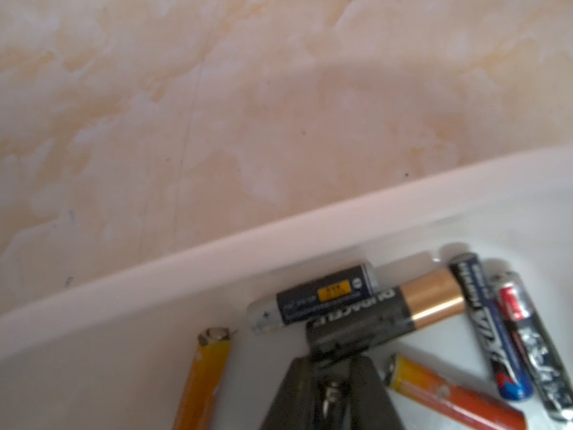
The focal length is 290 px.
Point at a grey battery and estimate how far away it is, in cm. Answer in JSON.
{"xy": [306, 301], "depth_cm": 8.9}
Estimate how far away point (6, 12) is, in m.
0.112
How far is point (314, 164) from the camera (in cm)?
10.2
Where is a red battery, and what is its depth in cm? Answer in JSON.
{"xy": [470, 407], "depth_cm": 8.4}
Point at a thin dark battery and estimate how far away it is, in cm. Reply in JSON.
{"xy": [530, 335], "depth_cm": 8.6}
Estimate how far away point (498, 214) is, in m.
0.098
